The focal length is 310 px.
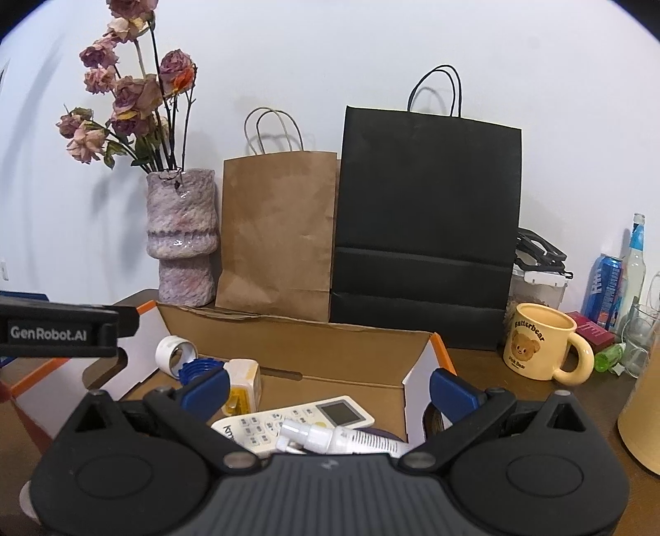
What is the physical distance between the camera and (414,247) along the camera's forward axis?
390 mm

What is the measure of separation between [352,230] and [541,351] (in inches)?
11.58

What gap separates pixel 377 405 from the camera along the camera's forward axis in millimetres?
288

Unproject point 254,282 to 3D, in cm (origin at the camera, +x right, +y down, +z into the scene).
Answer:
(-12.6, -2.5, 49.0)

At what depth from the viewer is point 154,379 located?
11.50 inches

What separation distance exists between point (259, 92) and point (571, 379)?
2.166 feet

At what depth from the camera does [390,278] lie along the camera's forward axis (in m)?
0.406

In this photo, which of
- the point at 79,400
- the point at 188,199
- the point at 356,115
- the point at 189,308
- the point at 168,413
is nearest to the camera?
the point at 168,413

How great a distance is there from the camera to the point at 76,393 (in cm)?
19.1

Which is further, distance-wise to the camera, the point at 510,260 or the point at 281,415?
the point at 510,260

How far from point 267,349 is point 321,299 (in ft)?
0.519

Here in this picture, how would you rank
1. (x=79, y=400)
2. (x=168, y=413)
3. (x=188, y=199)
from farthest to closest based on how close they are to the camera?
(x=188, y=199)
(x=79, y=400)
(x=168, y=413)

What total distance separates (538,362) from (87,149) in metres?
0.722

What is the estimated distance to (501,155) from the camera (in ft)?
1.078

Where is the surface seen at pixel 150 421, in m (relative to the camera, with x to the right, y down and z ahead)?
(-0.054, 0.037, 0.074)

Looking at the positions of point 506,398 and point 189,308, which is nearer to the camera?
point 506,398

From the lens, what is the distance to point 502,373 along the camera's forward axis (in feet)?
1.134

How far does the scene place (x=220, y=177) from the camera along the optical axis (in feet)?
1.687

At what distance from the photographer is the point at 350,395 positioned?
0.302 meters

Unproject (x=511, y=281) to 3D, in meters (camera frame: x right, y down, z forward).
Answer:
(0.255, -0.023, 0.381)

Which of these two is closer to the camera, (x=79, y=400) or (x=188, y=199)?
(x=79, y=400)

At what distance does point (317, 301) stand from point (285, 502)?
42.3 centimetres

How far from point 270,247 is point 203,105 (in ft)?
1.095
